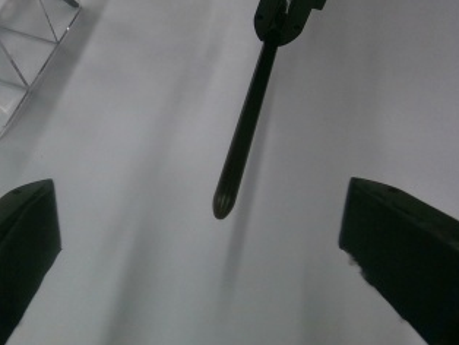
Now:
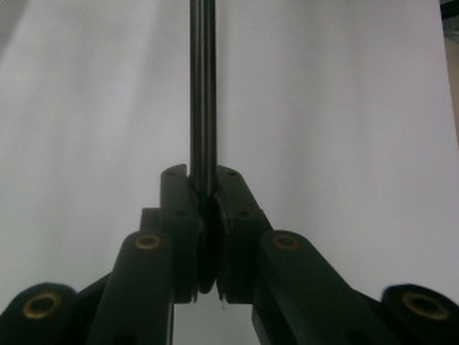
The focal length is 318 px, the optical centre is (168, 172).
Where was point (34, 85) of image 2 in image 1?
[98, 102]
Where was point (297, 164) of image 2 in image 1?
[335, 189]
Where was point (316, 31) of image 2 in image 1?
[362, 61]
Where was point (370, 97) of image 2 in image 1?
[413, 128]
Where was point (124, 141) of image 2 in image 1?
[175, 157]
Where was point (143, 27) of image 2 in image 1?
[197, 52]
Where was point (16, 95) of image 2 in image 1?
[82, 110]
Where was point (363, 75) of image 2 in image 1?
[407, 106]
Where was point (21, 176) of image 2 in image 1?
[83, 182]
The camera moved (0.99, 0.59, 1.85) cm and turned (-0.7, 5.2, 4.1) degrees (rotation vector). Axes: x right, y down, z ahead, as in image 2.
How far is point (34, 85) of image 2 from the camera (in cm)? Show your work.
In image 1: (98, 102)
Lens distortion: small
Without the rotation = (98, 102) rotated by (0.7, -5.2, -4.1) degrees = (62, 102)
Parallax in x = 62 - 34 = 28 px
Pixels from centre = 62 - 168 = -106 px
Depth = (focal length × move right - pixels from centre × move ahead) / parallax = (318 × 0.99 - (-106) × 1.85) / 28 = (314.82 - (-196.1)) / 28 = 510.92 / 28 = 18.2 cm
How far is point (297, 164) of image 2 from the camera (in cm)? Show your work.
In image 1: (335, 189)
Lens distortion: small
Without the rotation = (335, 189) rotated by (0.7, -5.2, -4.1) degrees = (300, 174)
Parallax in y = 174 - 164 = 10 px
Pixels from centre = 174 - 172 = 2 px
Depth = (focal length × move down - pixels from centre × move ahead) / parallax = (318 × 0.59 - 2 × 1.85) / 10 = (187.62 - 3.7) / 10 = 183.92 / 10 = 18.4 cm
